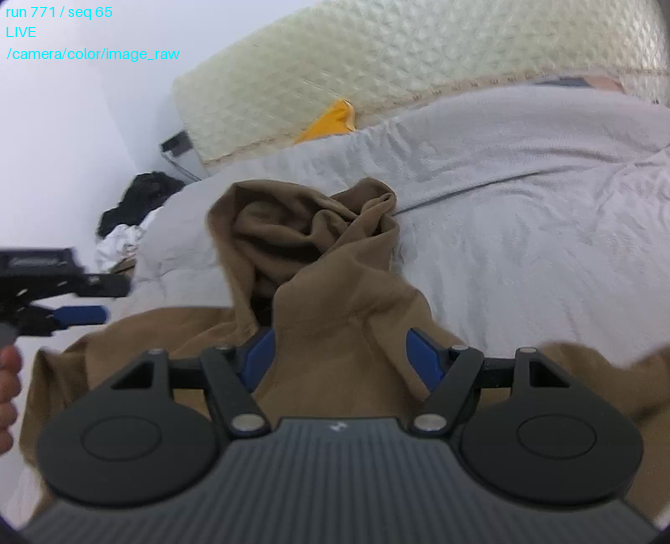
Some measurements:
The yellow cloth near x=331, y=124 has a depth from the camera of 82 centimeters.
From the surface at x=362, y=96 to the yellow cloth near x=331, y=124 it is 14 centimeters.
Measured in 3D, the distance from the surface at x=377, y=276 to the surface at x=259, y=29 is 93 centimeters.
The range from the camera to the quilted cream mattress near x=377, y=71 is 78 centimeters.
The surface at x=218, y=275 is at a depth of 62 centimeters.
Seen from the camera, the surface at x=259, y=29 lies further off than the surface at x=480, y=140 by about 26 centimeters.
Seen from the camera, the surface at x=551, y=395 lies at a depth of 6 centimeters.
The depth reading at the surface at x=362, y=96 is 83 centimeters.
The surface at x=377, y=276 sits 32 centimeters from the camera.
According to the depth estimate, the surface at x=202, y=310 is 47 centimeters from the camera.
